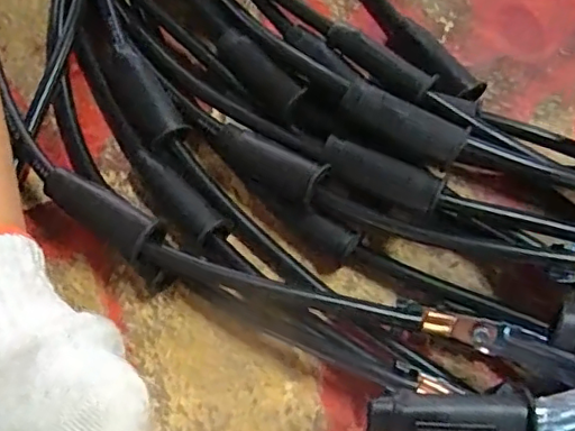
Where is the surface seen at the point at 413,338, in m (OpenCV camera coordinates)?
(0.062, 0.060, 0.318)

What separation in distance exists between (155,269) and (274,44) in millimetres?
133

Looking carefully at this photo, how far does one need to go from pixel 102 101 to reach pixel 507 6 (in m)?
0.249

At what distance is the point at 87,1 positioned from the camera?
35.0 centimetres

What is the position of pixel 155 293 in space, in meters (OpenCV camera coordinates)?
(-0.066, 0.038, 0.319)

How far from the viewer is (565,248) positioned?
0.960 ft

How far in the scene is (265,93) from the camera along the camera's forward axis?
0.336 m

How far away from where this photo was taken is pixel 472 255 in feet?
1.081

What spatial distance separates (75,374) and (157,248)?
0.281ft

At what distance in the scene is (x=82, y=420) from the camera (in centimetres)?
20.9

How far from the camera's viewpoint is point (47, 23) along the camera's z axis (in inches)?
14.39

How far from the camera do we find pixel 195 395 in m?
0.305

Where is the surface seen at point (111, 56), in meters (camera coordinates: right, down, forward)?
(-0.096, -0.086, 0.338)

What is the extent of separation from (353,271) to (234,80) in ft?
0.396

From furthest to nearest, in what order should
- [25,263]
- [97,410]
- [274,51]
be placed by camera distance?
[274,51], [25,263], [97,410]

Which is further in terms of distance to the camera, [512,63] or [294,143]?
[512,63]

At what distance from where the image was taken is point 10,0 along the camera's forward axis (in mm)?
372

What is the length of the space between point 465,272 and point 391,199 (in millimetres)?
62

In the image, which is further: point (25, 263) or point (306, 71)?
point (306, 71)

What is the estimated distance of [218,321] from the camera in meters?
0.315

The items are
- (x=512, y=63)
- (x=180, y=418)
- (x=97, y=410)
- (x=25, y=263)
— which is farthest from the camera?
(x=512, y=63)

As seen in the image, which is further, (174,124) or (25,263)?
(174,124)

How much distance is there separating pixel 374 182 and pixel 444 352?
0.089 meters
